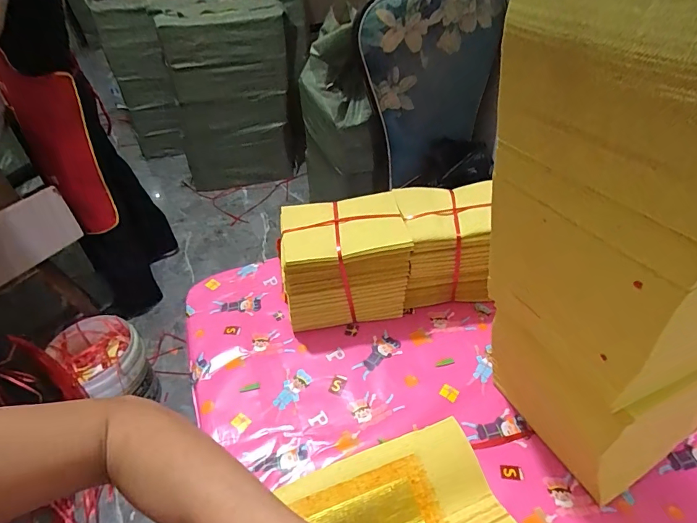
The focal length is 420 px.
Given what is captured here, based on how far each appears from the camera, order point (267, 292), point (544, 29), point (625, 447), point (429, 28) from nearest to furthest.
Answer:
point (544, 29)
point (625, 447)
point (267, 292)
point (429, 28)

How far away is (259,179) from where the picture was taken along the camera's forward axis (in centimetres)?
226.4

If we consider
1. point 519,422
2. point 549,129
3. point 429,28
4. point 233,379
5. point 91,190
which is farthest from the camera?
point 91,190

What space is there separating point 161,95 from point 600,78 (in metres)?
2.401

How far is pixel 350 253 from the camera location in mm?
518

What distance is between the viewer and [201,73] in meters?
1.878

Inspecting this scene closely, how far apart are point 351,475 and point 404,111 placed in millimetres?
987

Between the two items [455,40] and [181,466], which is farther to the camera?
[455,40]

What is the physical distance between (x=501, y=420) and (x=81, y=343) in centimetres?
123.2

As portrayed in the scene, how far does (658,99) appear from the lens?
7.76 inches

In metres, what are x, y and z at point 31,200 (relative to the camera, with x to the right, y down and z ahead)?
(-0.804, -0.155, 1.060)

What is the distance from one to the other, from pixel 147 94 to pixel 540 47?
248.6 centimetres

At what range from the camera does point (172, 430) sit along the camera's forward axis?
30.4 centimetres

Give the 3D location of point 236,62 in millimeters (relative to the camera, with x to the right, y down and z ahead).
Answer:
(-488, -873, 1832)

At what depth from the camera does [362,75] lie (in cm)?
111.7

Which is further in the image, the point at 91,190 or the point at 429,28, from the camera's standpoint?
the point at 91,190

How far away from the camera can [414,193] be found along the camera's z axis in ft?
1.924

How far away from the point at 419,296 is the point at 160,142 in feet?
7.866

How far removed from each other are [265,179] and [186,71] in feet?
2.026

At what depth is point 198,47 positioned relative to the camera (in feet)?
5.775

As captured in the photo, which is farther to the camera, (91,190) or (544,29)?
(91,190)

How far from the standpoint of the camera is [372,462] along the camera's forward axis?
0.394 meters

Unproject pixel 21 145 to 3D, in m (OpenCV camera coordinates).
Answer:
(-1.128, -0.400, 1.439)
